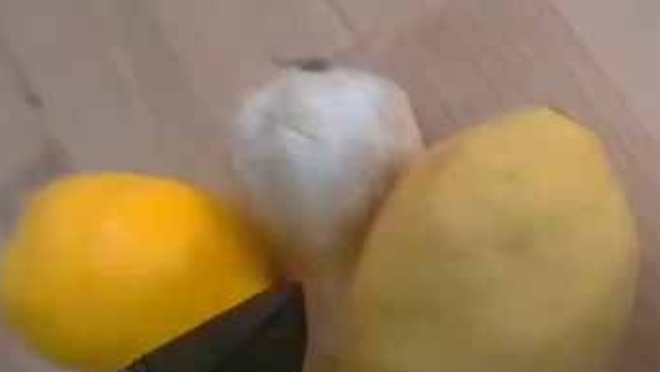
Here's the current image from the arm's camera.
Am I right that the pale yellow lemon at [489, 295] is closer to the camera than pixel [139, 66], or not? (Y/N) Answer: Y
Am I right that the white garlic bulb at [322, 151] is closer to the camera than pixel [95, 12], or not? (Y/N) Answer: Y
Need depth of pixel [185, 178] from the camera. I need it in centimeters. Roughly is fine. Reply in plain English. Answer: Pixel [185, 178] appears at a camera distance of 19 centimeters.
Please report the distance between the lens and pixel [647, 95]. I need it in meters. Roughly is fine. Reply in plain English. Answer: The z-distance from the camera to pixel [647, 95] is 0.14 meters.
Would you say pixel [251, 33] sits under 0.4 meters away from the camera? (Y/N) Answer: Y
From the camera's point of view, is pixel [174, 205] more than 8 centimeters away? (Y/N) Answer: Y
